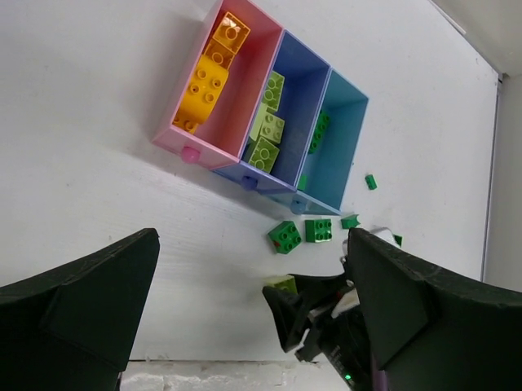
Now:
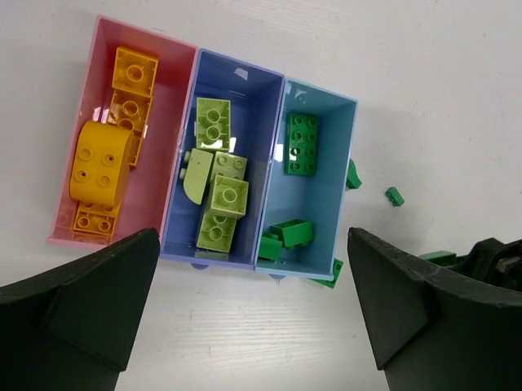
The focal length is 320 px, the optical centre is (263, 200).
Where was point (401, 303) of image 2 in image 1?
on the gripper
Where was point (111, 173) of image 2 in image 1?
[215, 93]
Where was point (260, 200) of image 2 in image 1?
[305, 145]
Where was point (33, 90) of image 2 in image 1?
[142, 24]
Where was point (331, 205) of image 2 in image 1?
[342, 166]
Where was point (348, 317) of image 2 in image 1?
[331, 265]
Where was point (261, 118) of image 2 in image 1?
[302, 94]
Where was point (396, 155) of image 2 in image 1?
[375, 153]
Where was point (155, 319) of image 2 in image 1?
[197, 230]
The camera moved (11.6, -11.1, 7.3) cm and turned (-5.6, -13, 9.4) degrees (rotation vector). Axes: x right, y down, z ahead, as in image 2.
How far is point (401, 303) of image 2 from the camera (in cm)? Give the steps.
Same point in image 1: it moves with the camera, so can't triangulate
Estimated depth ≈ 9.2 cm
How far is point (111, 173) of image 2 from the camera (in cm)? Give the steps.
Same point in image 1: (215, 93)
Lens distortion: small
With the camera's turn undone = (215, 93) rotated by (5.6, 13, -9.4) degrees = (267, 62)
Parallax in x = 267 − 111 = 156 px
Pixels from centre = 267 − 263 = 4 px
Depth = (focal length × move right − pixels from centre × move ahead) / parallax = (320 × 11.6 − 4 × 7.3) / 156 = (3712 − 29.2) / 156 = 3682.8 / 156 = 23.6 cm
